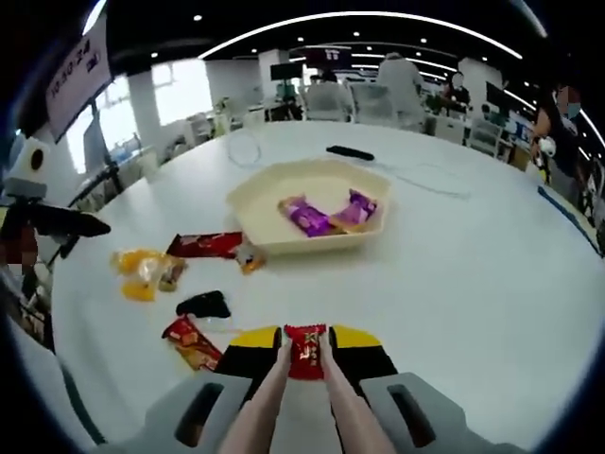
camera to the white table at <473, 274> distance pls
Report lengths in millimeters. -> Around 156 millimeters.
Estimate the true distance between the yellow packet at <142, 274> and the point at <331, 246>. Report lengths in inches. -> roughly 9 inches
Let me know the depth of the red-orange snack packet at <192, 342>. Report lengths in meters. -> About 0.12 meters from the camera.
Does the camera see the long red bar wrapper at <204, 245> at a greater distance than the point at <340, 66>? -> No.
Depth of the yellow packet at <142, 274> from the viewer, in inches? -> Approximately 7 inches.
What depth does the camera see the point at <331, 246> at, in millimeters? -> Roughly 184 millimeters from the viewpoint.
